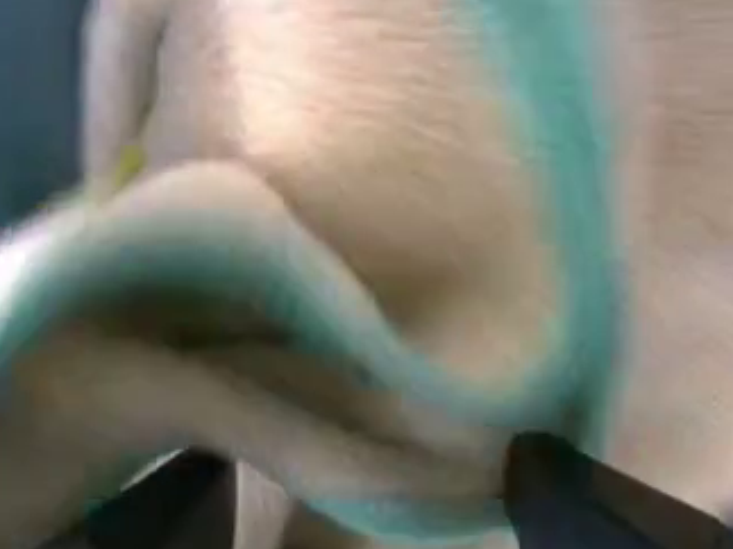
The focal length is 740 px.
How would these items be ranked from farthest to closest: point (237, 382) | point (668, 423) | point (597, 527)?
point (668, 423) → point (237, 382) → point (597, 527)

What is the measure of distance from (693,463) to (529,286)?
0.158 feet

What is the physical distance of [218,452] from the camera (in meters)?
0.10

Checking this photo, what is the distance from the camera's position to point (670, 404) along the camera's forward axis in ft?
0.44

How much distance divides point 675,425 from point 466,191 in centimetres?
5.8

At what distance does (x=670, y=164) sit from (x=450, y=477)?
6.5cm

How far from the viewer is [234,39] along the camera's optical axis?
113mm

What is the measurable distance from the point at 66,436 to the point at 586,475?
0.07 meters

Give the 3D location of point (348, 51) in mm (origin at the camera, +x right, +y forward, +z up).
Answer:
(-3, 112, 33)

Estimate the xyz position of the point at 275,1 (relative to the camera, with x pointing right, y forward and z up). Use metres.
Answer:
(-0.014, 0.112, 0.041)

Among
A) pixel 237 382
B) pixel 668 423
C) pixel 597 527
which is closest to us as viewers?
pixel 597 527

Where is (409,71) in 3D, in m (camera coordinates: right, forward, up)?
(0.006, 0.113, 0.030)

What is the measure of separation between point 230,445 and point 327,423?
0.054 feet

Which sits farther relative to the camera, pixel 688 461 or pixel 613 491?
pixel 688 461

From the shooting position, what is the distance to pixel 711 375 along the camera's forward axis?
0.439 ft

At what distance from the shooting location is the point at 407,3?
0.368 ft

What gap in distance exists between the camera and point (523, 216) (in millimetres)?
118

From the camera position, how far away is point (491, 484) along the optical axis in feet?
0.37

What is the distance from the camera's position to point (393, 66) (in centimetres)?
11.3

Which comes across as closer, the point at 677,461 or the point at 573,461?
the point at 573,461

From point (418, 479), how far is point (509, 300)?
32 mm

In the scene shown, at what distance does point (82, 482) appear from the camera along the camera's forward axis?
0.323 ft

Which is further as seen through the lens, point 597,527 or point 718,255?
point 718,255
